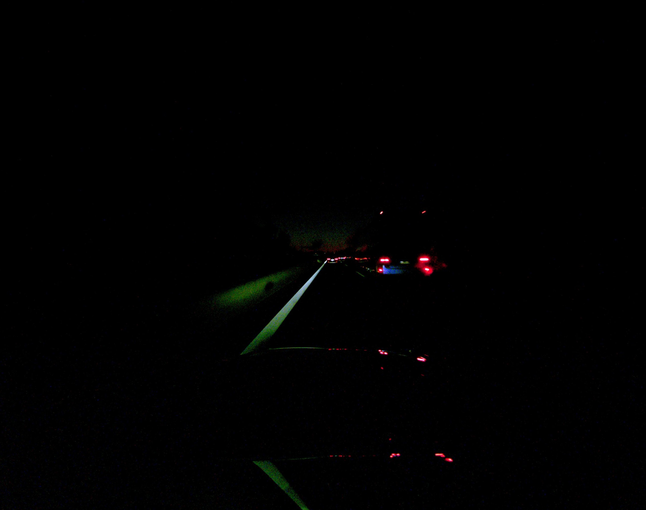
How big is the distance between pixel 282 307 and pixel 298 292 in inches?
114

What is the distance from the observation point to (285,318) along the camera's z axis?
5.77m

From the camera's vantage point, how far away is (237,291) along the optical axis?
6732 millimetres

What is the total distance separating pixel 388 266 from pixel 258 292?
21.1ft

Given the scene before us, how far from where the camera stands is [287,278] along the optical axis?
13642mm

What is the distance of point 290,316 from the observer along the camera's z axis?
19.5 feet

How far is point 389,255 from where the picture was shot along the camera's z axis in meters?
11.9

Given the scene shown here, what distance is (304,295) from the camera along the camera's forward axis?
898 cm

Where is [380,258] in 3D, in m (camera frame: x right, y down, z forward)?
(2.91, 0.27, 13.21)

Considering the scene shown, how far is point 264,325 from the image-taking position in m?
5.10

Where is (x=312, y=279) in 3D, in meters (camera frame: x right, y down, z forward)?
(-0.97, 1.60, 15.27)

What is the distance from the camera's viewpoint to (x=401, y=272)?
1188cm

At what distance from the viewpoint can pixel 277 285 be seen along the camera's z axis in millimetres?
11019

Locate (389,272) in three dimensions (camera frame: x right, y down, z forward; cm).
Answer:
(304, 91, 1192)
